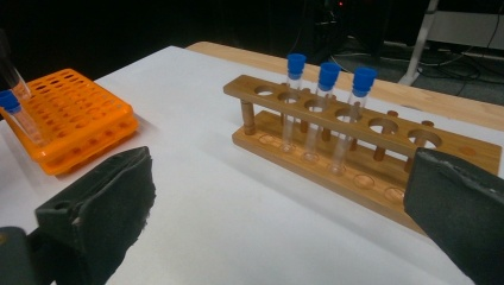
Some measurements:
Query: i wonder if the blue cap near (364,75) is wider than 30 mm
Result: no
